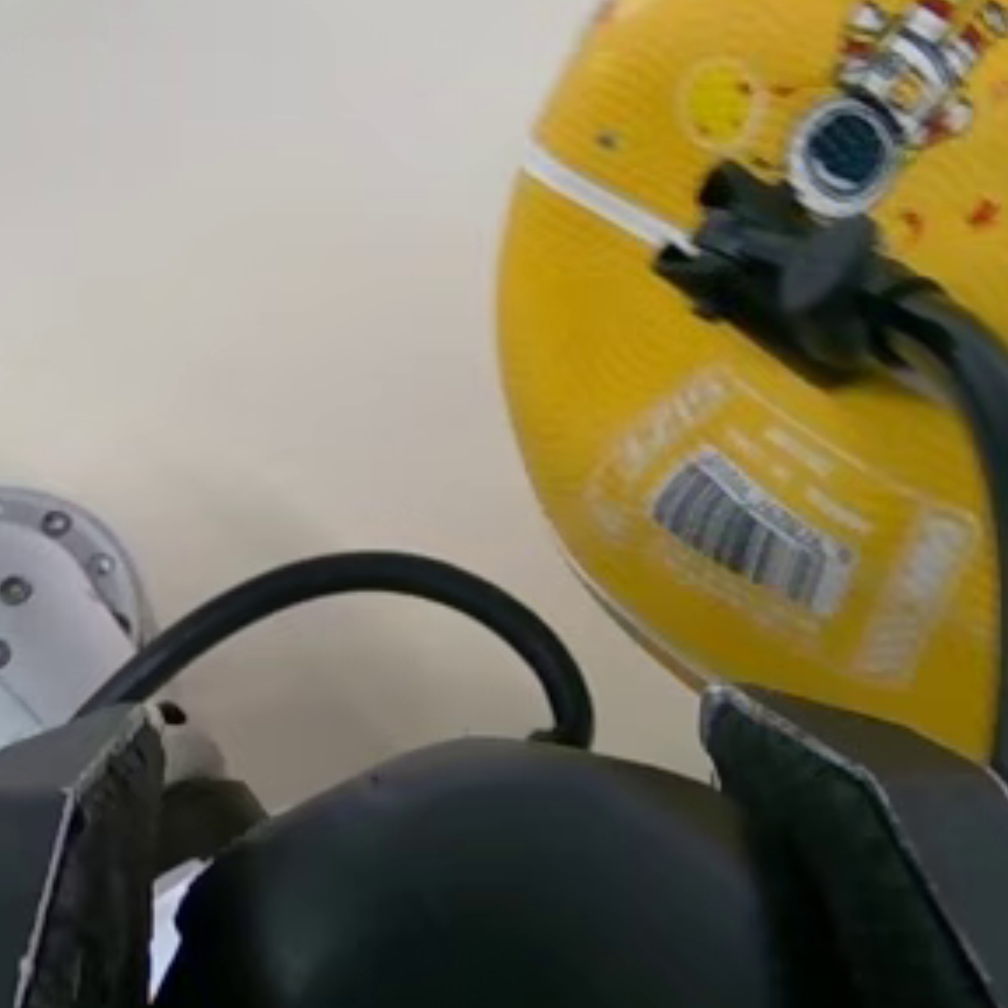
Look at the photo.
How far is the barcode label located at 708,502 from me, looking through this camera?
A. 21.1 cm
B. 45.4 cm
A
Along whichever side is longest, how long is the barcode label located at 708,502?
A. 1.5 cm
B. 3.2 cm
B
